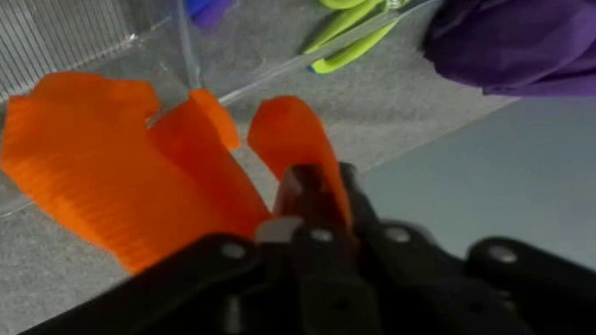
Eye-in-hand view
Which is closer to where the photo was taken from, pixel (x=488, y=86) or pixel (x=74, y=215)? Answer in JSON.
Answer:
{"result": "pixel (x=74, y=215)"}
Tell me the distance from the viewpoint to pixel (x=450, y=16). In millimetres, please. Answer in JSON.
Answer:
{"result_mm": 456}
Which one is deeper in the image, the glove located at (x=108, y=172) or pixel (x=204, y=254)? Answer in JSON.
Answer:
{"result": "glove located at (x=108, y=172)"}
Depth to pixel (x=100, y=315), please. In millimetres, please. Answer in JSON.
Answer:
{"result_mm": 98}
